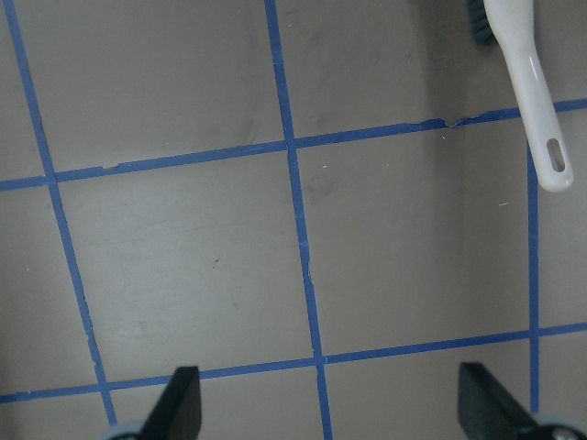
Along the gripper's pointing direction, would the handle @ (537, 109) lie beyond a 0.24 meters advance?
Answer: No
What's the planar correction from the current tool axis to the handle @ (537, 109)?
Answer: 0.182 meters right, 0.130 meters up
